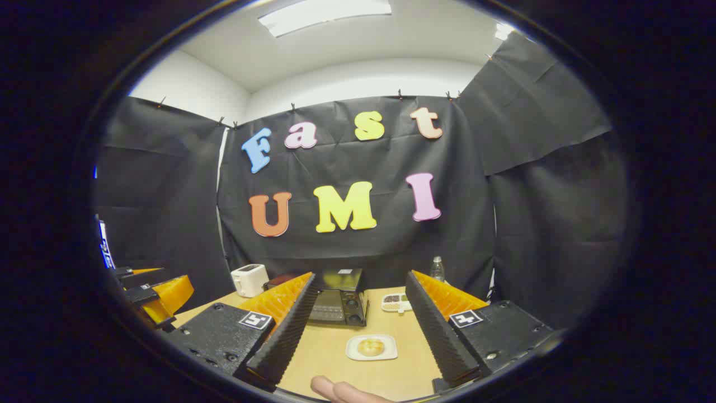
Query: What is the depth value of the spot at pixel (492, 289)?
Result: Roughly 33.9in.
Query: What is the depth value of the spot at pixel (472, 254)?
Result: Roughly 35.8in.
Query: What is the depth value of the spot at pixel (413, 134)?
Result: Roughly 41.1in.
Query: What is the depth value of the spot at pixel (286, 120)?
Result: Roughly 43.7in.
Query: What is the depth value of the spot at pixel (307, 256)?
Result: Roughly 39.8in.
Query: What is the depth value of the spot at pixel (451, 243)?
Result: Roughly 37.1in.
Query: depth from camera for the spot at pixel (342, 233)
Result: I'd estimate 40.3in.
